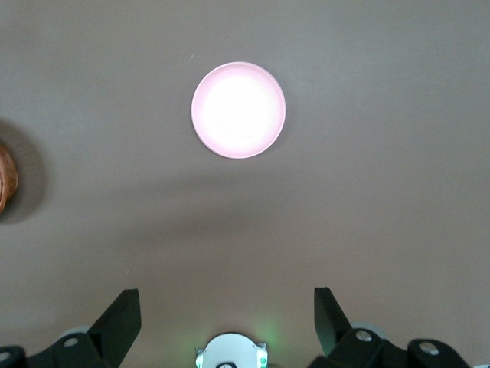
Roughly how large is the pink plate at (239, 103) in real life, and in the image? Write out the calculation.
True span: about 19.9 cm
Edges: (238, 62), (238, 158)
Apparent span = 158 - 62 = 96 px
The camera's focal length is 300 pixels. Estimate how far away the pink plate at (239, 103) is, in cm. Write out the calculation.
Depth = focal length * true span / apparent span = 300 * 19.9 / 96 = 62.2 cm
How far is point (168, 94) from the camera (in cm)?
64.3
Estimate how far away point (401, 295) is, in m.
0.745
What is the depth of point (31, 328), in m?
0.772
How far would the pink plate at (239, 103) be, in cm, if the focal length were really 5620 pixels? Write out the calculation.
Depth = focal length * true span / apparent span = 5620 * 19.9 / 96 = 1165.0 cm
